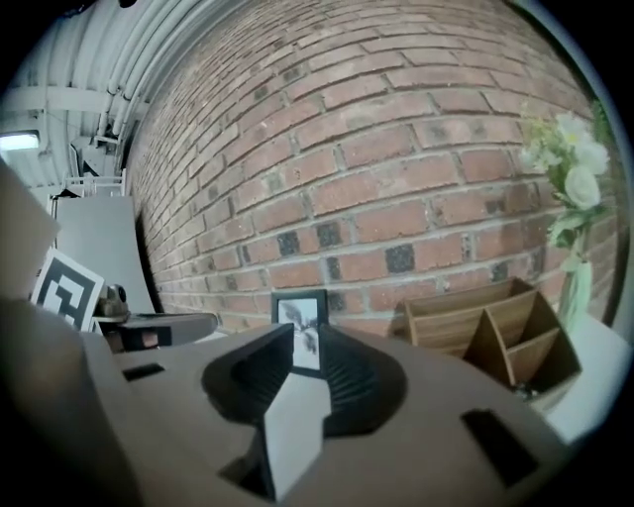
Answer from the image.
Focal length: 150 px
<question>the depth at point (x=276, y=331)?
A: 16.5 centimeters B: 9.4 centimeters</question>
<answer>B</answer>
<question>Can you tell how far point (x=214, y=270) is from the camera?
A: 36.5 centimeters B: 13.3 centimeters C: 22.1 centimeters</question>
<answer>A</answer>
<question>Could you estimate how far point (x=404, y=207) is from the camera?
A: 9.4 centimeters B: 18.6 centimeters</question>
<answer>B</answer>
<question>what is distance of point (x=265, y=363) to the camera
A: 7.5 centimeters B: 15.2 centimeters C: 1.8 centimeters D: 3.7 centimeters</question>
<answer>A</answer>
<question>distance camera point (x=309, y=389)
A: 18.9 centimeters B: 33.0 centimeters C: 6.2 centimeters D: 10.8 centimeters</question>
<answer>A</answer>
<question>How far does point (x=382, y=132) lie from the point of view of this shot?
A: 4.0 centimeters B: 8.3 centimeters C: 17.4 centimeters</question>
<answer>C</answer>
